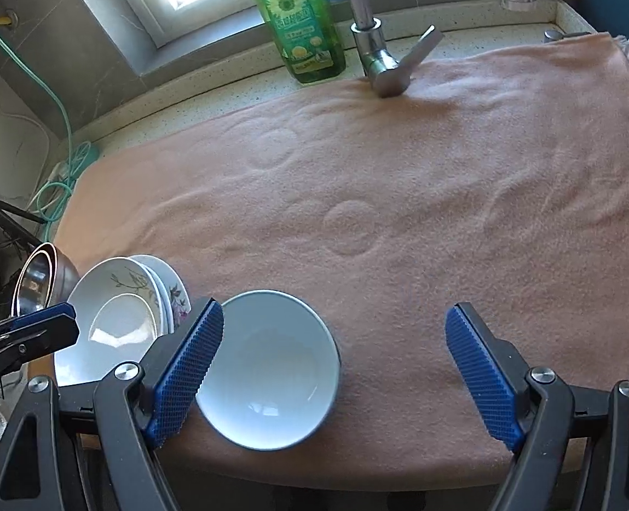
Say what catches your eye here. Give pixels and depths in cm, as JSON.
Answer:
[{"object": "pink towel", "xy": [440, 209], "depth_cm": 27.6}]

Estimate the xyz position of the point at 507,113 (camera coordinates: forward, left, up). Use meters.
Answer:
(0.285, -0.201, 0.143)

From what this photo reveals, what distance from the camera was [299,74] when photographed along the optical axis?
17.54 inches

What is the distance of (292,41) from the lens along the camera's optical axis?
390 millimetres

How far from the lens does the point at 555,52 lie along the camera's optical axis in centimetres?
27.9

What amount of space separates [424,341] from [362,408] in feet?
0.228

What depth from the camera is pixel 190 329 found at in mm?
95

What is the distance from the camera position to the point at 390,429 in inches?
8.81

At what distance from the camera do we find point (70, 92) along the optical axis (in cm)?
53.8

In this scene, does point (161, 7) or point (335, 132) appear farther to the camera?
point (161, 7)

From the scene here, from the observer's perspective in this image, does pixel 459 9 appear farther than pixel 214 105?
No

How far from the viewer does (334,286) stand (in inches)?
11.12

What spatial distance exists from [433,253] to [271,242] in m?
0.149

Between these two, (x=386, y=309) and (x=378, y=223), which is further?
(x=378, y=223)

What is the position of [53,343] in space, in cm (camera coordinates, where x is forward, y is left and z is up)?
(14.9, 15.2, -5.6)

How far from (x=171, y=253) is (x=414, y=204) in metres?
0.266

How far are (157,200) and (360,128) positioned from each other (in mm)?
273

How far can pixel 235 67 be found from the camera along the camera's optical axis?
511 millimetres
